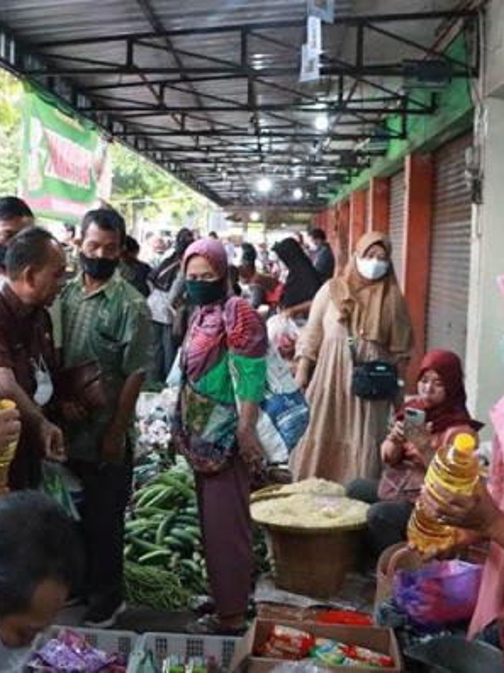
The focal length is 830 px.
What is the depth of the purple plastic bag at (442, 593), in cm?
312.3
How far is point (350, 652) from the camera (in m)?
2.84
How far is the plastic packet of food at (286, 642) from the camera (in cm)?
291.4
